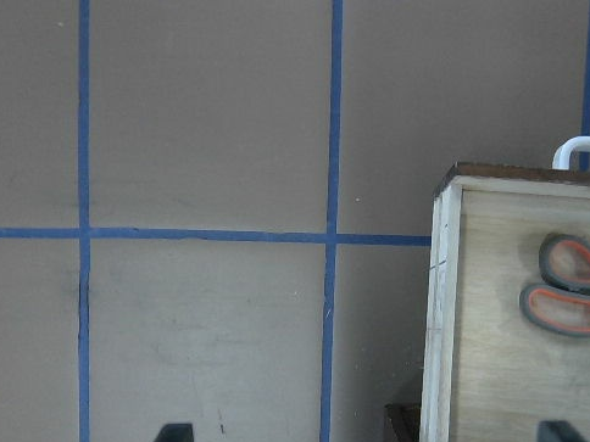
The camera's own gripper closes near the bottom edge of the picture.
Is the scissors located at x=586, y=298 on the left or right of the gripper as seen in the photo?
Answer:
right
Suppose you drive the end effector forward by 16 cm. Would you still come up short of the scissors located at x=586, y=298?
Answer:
yes
